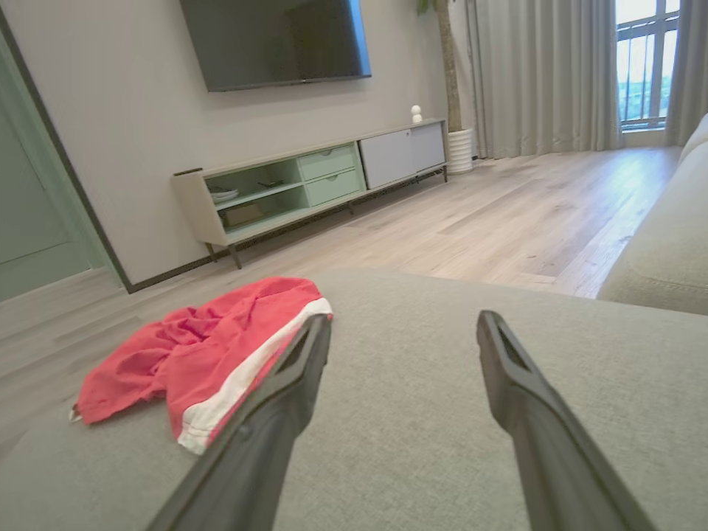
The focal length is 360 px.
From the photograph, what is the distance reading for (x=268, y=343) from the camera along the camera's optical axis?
13.60 inches

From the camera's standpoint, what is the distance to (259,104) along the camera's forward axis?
2.304 m

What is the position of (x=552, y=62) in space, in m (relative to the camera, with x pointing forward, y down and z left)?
(3.042, -1.753, -1.703)

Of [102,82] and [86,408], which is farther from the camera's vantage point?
[102,82]

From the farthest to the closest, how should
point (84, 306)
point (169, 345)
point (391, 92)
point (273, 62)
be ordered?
point (391, 92) → point (273, 62) → point (84, 306) → point (169, 345)

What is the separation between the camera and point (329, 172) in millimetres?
2266

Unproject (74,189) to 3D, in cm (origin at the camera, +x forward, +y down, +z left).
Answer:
(180.0, -34.2, 125.9)

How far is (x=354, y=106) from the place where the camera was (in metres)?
2.739

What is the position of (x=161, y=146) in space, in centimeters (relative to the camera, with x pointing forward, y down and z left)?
(201.6, -60.3, 97.2)

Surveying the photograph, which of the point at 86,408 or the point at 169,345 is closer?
the point at 86,408

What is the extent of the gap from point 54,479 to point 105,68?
2.078 metres

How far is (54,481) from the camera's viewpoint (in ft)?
0.991

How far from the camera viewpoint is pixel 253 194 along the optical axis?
2.075 metres

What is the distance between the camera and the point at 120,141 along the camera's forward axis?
190.9 cm

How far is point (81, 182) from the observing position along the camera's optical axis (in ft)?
6.003

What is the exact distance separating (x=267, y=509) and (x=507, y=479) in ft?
0.548

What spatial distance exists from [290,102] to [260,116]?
239mm

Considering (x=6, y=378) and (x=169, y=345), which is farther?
(x=6, y=378)

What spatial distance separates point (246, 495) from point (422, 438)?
0.188 m

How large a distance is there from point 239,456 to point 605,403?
0.767ft

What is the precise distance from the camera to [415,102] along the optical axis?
312.9 centimetres

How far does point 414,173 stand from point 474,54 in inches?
65.98

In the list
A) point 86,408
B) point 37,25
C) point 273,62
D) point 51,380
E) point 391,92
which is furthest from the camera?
point 391,92
